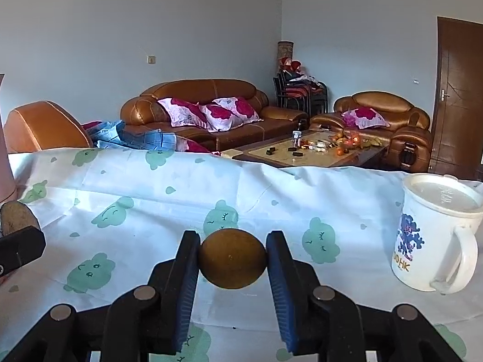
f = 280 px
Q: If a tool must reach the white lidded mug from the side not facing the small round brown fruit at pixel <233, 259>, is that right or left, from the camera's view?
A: Right
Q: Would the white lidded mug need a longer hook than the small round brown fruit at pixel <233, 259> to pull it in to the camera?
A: Yes
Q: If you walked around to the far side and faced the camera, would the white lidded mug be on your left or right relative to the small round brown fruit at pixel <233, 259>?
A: Left
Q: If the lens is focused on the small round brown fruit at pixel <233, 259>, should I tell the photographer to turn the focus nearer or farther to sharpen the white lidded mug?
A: Farther
